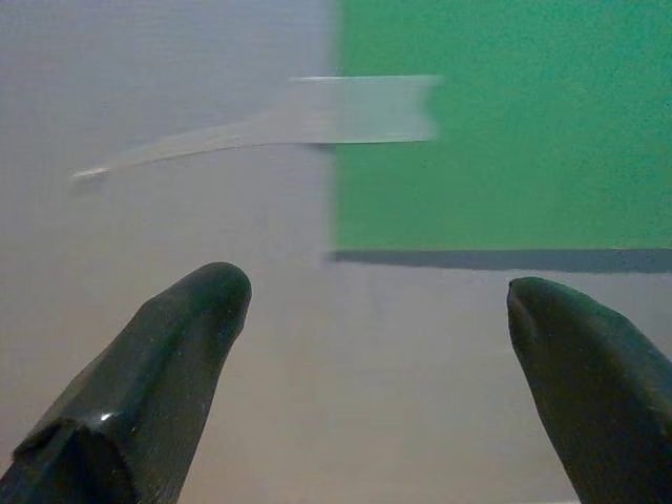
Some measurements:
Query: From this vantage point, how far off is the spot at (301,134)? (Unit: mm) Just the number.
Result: 267
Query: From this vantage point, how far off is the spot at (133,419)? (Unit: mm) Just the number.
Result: 58
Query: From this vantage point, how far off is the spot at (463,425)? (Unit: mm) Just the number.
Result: 500
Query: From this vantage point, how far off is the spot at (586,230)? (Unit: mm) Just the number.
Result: 323
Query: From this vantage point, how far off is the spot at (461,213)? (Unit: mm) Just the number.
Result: 308
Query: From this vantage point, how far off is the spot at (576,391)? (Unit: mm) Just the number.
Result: 74
